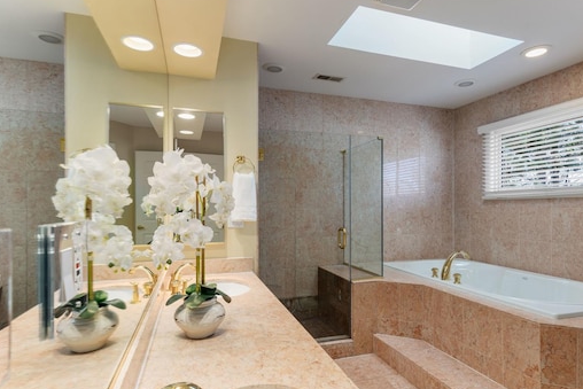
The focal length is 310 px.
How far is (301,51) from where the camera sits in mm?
2550

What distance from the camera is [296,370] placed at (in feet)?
2.77

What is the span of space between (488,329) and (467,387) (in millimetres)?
391

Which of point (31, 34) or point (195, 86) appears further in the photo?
point (195, 86)

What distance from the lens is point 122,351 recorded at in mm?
742

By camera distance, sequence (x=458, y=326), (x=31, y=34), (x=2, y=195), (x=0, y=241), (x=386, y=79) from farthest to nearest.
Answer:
(x=386, y=79), (x=458, y=326), (x=31, y=34), (x=2, y=195), (x=0, y=241)

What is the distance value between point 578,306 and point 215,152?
257 centimetres

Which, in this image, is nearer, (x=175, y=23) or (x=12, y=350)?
(x=12, y=350)

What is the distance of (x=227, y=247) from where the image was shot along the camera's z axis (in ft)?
7.46

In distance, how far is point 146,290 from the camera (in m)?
1.23

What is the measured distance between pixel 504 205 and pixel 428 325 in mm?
1689

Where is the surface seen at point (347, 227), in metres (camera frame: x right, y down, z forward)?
(0.59, 0.35, 3.26)

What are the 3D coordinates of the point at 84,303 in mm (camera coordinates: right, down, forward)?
(-411, 219, 633)

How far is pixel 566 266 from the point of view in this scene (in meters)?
2.65

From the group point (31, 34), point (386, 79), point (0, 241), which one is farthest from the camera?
point (386, 79)

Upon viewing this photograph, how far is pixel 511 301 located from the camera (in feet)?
6.66

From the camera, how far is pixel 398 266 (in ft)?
11.2

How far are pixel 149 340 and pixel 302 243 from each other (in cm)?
229

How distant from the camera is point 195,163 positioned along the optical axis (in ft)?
3.53

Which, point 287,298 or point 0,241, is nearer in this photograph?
point 0,241

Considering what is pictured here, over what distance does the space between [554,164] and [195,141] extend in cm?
316

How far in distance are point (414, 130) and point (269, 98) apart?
6.05 ft

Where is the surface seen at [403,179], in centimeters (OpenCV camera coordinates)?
(137, -18, 378)
